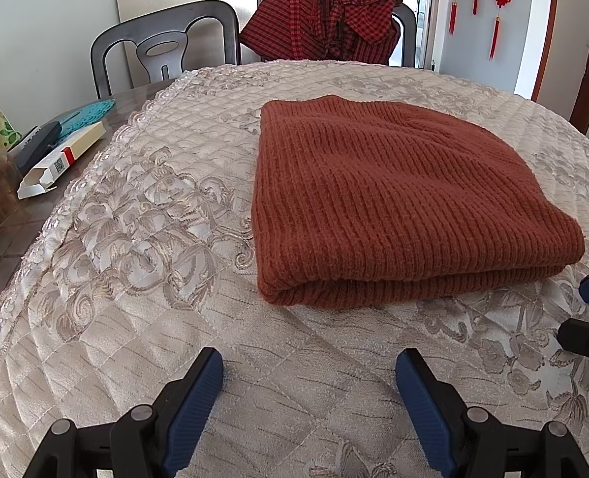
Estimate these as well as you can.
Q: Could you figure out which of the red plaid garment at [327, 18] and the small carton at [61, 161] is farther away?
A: Of the two, the red plaid garment at [327, 18] and the small carton at [61, 161], the farther is the red plaid garment.
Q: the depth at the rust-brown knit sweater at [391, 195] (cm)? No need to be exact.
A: The range from the camera to the rust-brown knit sweater at [391, 195] is 12 cm.
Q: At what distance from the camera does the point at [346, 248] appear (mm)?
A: From the lens, the point at [346, 248] is about 106 mm away.
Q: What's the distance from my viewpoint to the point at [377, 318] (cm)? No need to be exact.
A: In camera coordinates, the point at [377, 318] has a depth of 13 cm.
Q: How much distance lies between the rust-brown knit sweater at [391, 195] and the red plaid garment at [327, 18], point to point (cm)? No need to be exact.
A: distance from the rust-brown knit sweater at [391, 195] to the red plaid garment at [327, 18] is roughly 73 cm
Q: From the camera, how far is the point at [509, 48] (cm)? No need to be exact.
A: From the viewpoint of this photo, the point at [509, 48] is 150 cm away.
